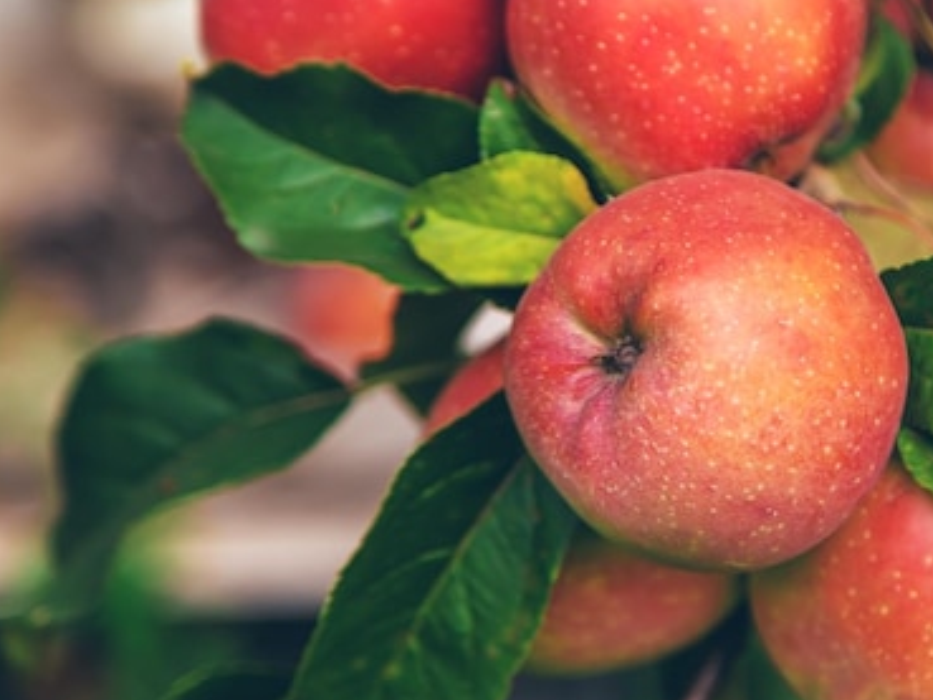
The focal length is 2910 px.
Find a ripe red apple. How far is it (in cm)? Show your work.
Location: (709, 367)
Endpoints: (587, 221), (835, 524)
Apparent span = √((835 - 587)² + (524 - 221)²) = 392 px
Real span ≈ 7.3 cm
Depth = focal length · real span / apparent span = 2910 · 7.3 / 392 = 54.2 cm
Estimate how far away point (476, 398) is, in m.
0.596
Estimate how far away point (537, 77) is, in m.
0.575
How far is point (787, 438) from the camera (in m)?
0.532
